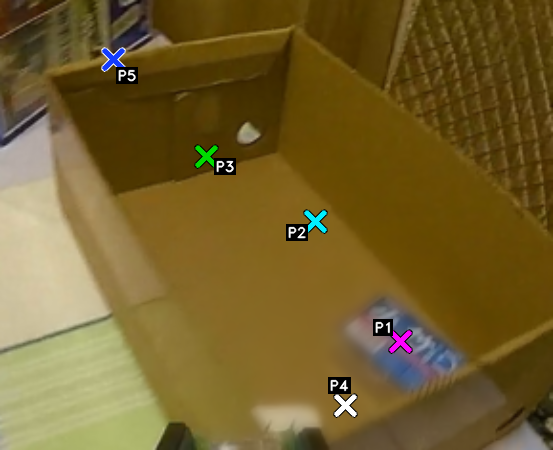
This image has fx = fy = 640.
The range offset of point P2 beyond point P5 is 8.5 cm.
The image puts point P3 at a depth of 55.3 cm.
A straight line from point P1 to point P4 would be 5.4 cm long.
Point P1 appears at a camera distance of 40.0 cm.
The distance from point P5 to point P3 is 13.6 cm.
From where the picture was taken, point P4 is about 40.0 cm away.
